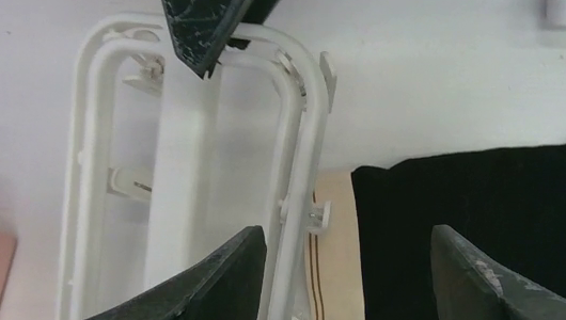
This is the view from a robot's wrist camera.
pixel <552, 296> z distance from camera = 8.0 cm
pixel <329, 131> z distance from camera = 30.9 cm
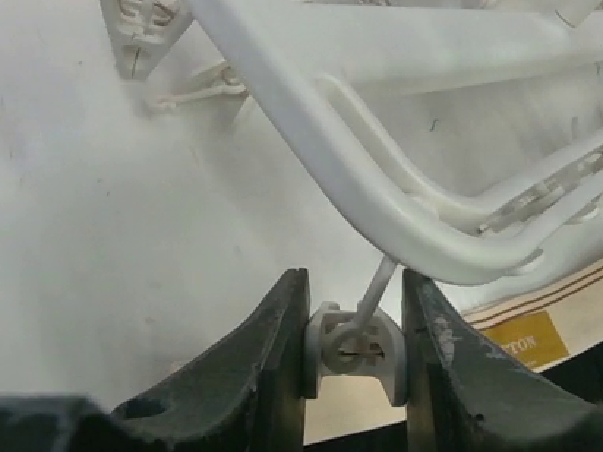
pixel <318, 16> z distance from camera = 15.2 cm
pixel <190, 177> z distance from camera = 26.3 cm
